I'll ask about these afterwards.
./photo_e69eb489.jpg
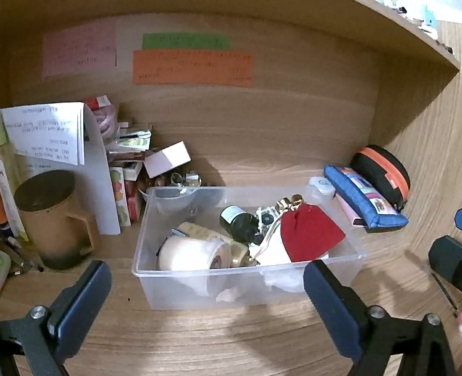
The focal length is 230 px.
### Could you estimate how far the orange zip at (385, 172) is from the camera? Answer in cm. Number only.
38.6

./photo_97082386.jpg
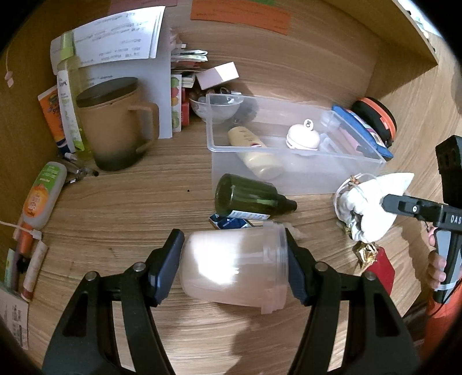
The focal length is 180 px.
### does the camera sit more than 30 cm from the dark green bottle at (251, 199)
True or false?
False.

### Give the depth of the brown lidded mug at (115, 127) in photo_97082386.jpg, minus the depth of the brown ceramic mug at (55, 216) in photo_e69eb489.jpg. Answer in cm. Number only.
-4.2

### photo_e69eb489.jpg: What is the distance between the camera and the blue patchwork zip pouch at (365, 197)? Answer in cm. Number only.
38.5

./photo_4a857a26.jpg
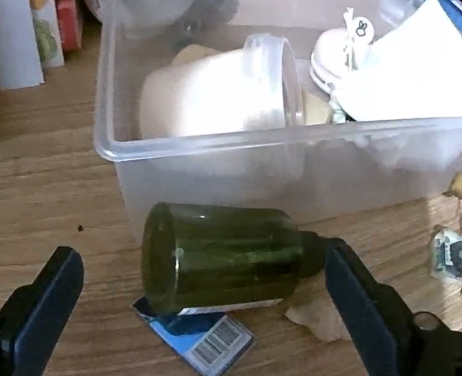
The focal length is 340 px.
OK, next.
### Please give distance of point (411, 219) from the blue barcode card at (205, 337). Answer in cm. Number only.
14.1

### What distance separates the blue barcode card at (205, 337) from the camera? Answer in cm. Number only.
13.0

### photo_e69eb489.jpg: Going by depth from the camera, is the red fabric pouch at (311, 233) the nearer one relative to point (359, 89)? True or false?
True.

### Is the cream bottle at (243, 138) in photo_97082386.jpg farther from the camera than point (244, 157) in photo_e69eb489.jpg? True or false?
False.

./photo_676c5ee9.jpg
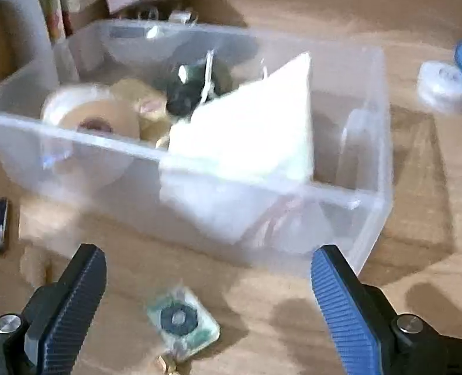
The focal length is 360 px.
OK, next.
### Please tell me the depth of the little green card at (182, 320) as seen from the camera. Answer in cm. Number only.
16.7

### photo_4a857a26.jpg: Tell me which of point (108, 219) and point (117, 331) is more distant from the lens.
point (108, 219)

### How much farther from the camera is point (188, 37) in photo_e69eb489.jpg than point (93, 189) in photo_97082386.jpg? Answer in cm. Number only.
14.0

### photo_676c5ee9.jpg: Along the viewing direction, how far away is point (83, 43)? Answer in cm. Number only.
28.8

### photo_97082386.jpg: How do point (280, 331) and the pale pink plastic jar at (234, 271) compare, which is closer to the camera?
pale pink plastic jar at (234, 271)

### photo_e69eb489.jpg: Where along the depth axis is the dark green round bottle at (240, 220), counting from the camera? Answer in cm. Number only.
30.1

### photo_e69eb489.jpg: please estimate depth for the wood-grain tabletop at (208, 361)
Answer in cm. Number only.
18.5

